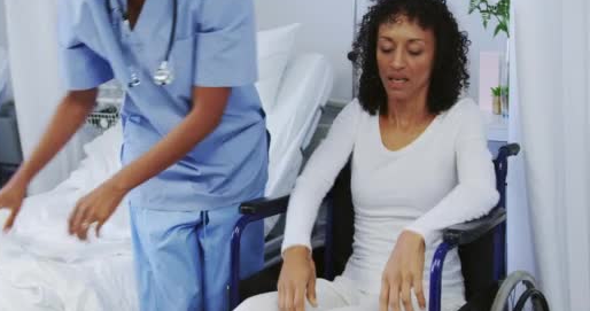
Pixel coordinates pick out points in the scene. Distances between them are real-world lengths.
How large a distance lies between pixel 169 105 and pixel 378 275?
0.53 metres

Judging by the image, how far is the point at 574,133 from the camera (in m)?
1.35

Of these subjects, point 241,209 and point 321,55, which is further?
point 321,55

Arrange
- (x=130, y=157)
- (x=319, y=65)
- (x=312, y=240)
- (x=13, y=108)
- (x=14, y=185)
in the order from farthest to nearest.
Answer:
(x=13, y=108)
(x=319, y=65)
(x=312, y=240)
(x=130, y=157)
(x=14, y=185)

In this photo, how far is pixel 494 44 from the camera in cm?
226

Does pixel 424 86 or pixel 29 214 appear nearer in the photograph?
pixel 424 86

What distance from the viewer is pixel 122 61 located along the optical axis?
48.5 inches

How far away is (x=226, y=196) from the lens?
4.47ft

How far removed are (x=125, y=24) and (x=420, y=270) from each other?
66 centimetres

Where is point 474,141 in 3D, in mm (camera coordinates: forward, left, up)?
(1329, -343, 26)

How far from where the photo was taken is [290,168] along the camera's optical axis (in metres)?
2.14

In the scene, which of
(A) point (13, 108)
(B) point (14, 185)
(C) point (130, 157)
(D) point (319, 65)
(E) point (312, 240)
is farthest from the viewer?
(A) point (13, 108)

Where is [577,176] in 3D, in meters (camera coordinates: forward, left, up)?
(1.35, -0.55, -0.04)

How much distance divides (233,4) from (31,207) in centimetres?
115

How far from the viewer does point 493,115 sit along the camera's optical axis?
2026 millimetres

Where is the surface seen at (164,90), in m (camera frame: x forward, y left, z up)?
(1.26, 0.24, 0.12)

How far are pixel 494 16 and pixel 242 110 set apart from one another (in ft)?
3.80

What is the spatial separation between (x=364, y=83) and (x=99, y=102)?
4.31 ft

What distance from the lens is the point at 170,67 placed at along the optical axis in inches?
47.1

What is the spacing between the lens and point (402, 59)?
1358mm

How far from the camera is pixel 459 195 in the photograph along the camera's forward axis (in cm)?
124

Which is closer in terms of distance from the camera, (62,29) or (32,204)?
(62,29)

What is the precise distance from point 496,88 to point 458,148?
0.77 meters
